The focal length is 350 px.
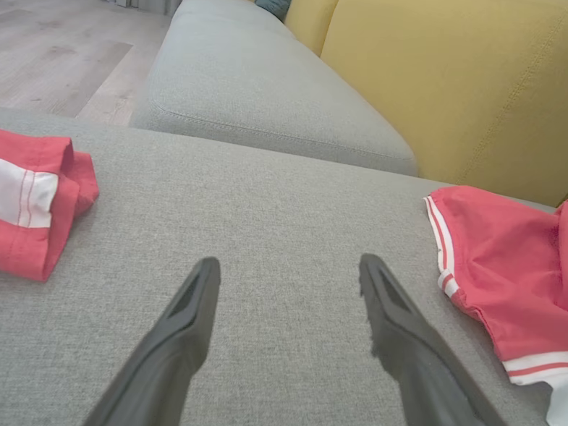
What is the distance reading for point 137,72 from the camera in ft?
5.699

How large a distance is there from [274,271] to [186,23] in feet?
3.953

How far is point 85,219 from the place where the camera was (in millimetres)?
248

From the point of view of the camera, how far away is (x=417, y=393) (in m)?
0.067

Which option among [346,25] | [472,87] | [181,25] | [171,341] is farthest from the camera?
[346,25]

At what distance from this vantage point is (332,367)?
0.201m

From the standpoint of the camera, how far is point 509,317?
0.827 feet

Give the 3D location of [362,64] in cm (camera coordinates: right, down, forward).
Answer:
(25.3, -48.1, 116.8)

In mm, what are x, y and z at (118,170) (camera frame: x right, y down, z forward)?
(-145, -37, 312)

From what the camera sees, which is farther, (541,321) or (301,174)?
(301,174)

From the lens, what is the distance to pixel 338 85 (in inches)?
38.62

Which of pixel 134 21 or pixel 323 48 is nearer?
pixel 323 48

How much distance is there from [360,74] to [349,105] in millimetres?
410

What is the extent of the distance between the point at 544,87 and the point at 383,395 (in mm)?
645

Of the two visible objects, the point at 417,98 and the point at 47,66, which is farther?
the point at 47,66

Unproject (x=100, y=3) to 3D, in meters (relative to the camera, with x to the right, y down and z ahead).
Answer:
(-1.490, -1.706, 2.939)

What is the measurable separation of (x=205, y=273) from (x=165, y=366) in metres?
0.030

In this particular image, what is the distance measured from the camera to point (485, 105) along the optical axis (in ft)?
2.139

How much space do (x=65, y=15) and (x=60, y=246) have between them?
2.790 metres

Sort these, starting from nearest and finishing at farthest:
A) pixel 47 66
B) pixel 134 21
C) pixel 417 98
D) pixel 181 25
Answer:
pixel 417 98 → pixel 181 25 → pixel 47 66 → pixel 134 21

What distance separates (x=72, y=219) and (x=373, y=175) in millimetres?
350

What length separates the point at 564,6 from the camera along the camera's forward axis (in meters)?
0.586

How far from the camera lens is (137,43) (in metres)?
2.188
